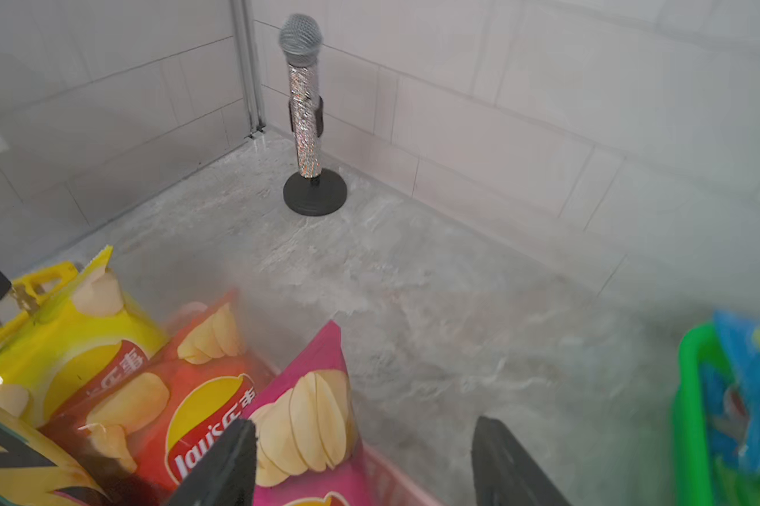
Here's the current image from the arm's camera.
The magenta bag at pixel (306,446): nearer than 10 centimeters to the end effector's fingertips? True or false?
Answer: false
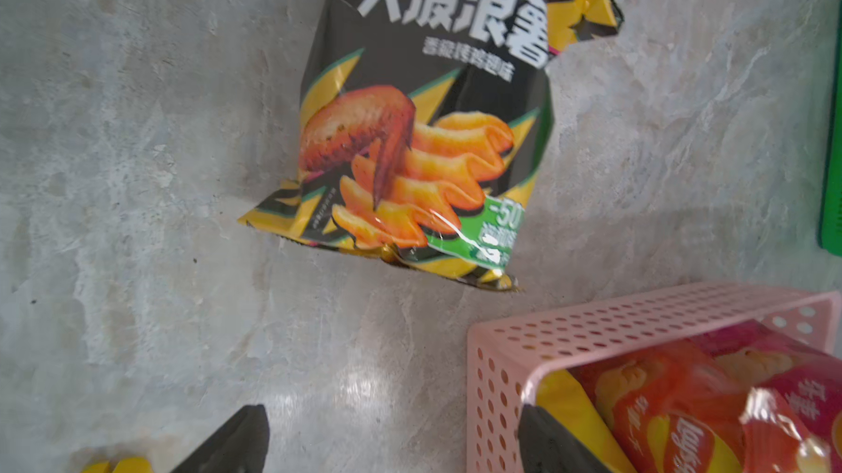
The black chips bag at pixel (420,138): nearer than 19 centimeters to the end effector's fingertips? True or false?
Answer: true
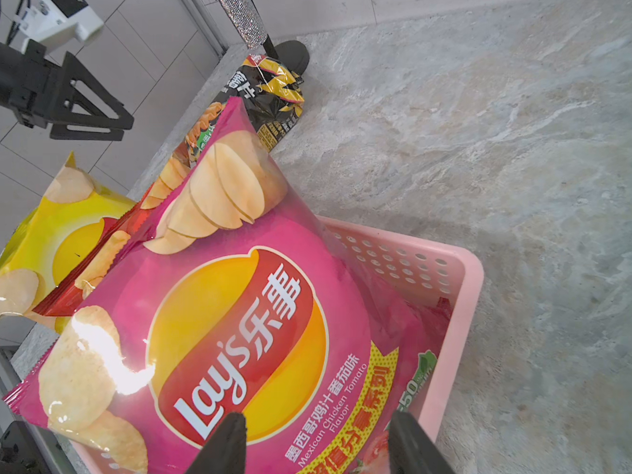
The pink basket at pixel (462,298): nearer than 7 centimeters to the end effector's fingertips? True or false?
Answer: false
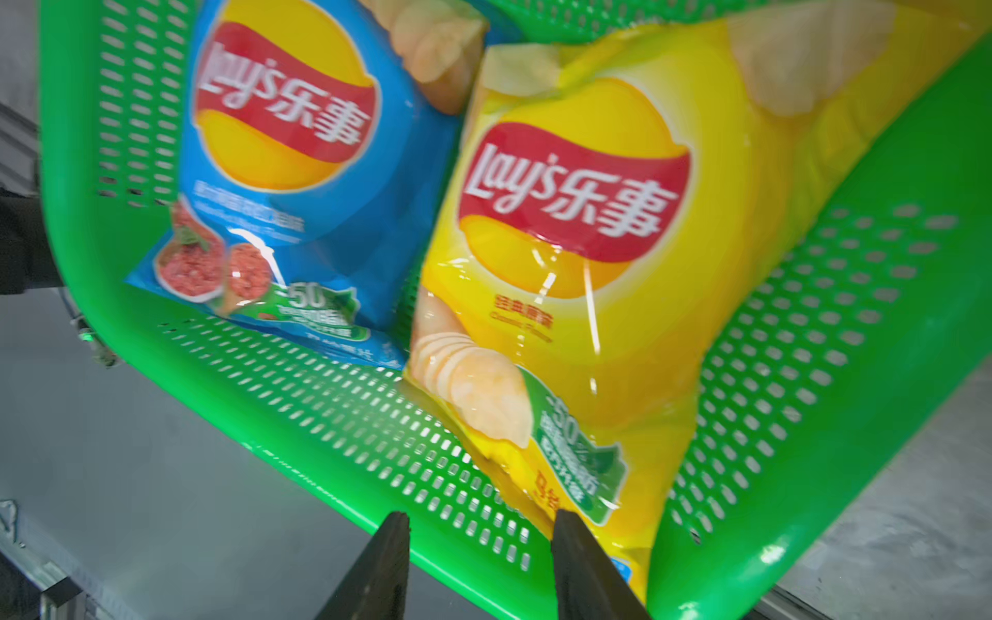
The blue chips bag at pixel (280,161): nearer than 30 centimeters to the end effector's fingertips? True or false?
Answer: true
